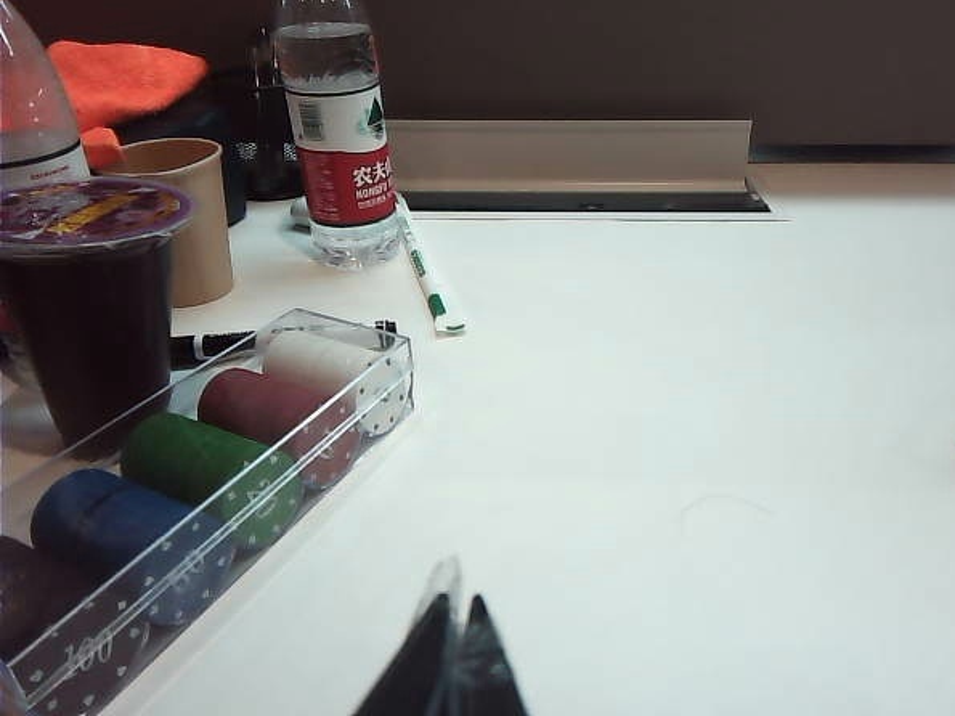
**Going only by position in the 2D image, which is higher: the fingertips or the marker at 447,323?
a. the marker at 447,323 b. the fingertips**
a.

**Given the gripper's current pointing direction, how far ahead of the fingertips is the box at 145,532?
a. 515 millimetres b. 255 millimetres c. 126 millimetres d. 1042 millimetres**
c.

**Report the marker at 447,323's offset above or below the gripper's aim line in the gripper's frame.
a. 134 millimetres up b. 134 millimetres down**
b.

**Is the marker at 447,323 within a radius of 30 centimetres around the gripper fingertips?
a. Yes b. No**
b.

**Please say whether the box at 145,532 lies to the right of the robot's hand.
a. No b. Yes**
a.

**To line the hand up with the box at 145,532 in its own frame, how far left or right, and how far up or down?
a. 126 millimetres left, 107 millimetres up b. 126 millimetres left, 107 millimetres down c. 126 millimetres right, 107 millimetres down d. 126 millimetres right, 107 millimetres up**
b.

